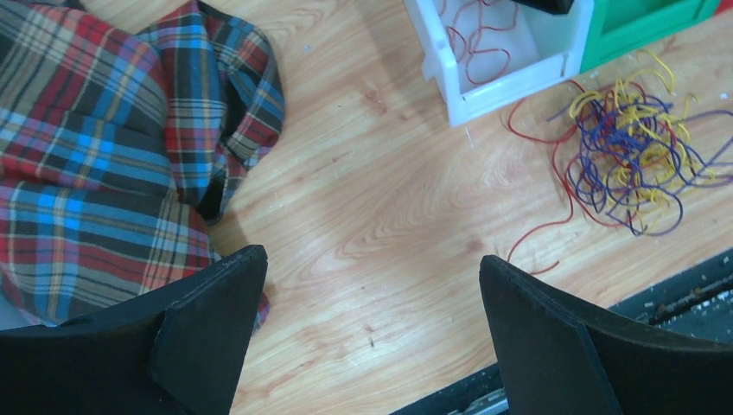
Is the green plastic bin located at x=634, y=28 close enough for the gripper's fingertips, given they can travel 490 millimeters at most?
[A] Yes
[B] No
[A] Yes
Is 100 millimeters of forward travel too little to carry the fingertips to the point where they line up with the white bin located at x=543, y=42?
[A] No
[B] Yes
[B] Yes
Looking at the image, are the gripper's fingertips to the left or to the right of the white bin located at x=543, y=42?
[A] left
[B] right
[A] left
